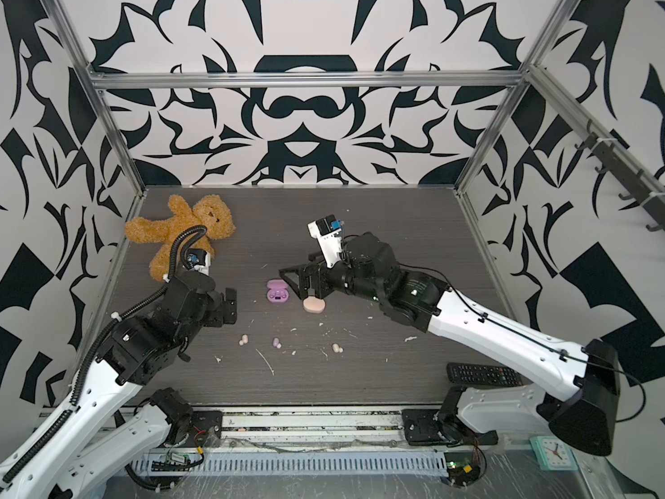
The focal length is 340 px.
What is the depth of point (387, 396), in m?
0.805
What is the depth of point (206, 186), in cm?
126.9
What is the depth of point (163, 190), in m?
1.254
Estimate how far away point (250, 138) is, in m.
1.130
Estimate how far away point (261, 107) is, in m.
1.047
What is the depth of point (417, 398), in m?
0.801
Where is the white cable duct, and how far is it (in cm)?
(215, 461), 71.7 cm
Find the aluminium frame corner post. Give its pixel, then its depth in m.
(484, 147), 1.128 m
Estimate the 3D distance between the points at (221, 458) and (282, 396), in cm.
17.6
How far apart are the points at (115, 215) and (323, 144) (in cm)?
73.7
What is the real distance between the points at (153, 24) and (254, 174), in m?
0.558
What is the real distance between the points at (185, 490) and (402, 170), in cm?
111.9
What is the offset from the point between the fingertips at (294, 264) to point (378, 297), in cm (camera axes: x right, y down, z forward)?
13.1, 3.2, -16.9
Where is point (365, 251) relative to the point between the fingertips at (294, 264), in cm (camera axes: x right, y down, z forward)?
10.5, -4.3, -18.5
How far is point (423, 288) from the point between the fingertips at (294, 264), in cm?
27.0
